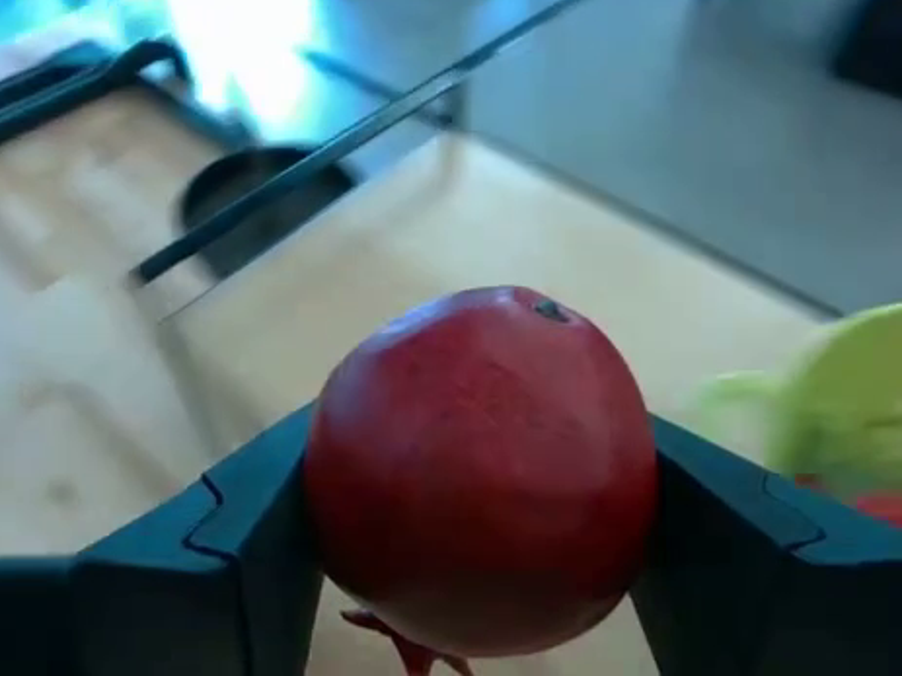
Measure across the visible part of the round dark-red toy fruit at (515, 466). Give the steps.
True size ~ 4.3 cm
Edge pixels: (311, 516), (649, 435)
Apparent size = sqrt((649 - 311)**2 + (516 - 435)**2) = 348 px
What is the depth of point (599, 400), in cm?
7.5
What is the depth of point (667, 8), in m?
2.561
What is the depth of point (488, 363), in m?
0.075
